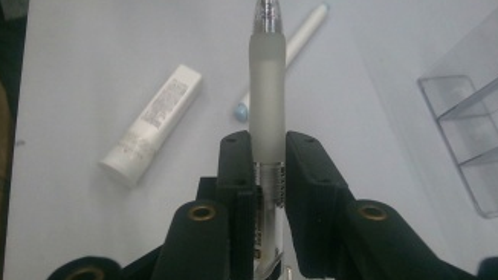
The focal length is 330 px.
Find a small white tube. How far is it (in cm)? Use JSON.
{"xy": [127, 161], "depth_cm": 19.5}
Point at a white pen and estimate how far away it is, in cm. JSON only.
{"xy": [316, 17], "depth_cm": 29.3}
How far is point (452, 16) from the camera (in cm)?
34.2
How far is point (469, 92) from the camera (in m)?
0.25
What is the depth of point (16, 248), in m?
0.19
